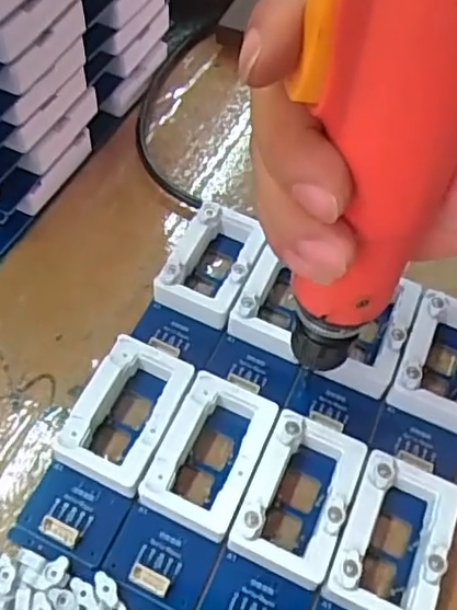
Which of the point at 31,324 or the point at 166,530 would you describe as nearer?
the point at 166,530

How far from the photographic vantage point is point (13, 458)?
291 mm

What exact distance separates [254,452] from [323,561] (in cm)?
5.0

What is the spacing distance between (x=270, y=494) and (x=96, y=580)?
76 mm

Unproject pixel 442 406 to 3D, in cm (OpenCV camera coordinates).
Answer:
(9.6, 4.5, 29.9)

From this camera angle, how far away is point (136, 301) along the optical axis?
335 millimetres

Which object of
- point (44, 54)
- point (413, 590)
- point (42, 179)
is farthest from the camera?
point (42, 179)

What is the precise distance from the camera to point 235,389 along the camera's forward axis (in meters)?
0.29

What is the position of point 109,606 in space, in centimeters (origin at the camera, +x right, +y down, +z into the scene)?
(-4.6, 11.5, 25.7)

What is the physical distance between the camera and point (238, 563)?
10.75 inches

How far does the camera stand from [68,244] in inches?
13.79

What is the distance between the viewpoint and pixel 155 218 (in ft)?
1.16

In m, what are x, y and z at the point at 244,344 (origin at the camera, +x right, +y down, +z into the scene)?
(0.008, 0.019, 0.324)

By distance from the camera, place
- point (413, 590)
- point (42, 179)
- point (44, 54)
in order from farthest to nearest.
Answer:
point (42, 179)
point (44, 54)
point (413, 590)

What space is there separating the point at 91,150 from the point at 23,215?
0.197ft

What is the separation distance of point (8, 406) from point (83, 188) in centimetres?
13.2

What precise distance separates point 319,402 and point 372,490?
0.159ft

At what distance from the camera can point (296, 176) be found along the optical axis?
0.18 metres

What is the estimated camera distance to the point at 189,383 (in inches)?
11.60

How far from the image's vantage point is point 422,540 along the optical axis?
27.5 centimetres

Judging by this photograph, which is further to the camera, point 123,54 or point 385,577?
point 123,54

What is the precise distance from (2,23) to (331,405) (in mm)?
225

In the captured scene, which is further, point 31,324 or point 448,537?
point 31,324
